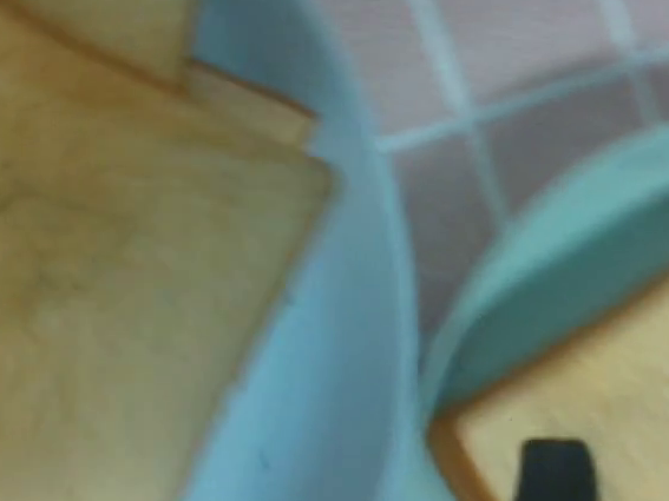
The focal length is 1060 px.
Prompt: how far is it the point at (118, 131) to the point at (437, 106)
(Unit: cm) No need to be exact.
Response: roughly 9 centimeters

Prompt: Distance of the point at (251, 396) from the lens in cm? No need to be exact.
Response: roughly 19 centimeters

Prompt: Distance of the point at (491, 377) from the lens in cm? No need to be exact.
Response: roughly 20 centimeters

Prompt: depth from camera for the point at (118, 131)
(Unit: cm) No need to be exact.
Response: roughly 14 centimeters

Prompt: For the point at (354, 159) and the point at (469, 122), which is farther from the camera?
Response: the point at (469, 122)

